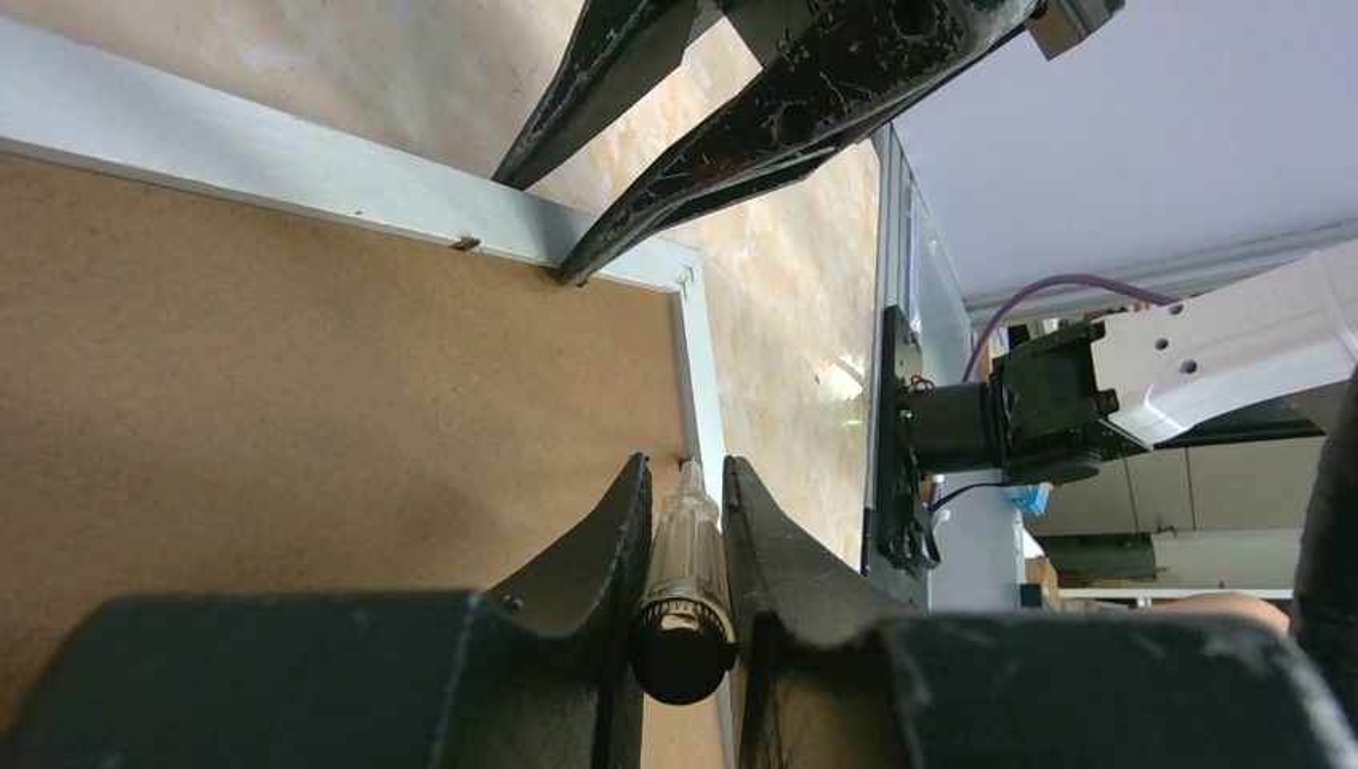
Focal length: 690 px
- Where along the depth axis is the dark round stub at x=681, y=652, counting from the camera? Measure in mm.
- The depth is 90 mm.
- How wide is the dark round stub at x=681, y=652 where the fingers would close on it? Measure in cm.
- It's about 1.3 cm across.
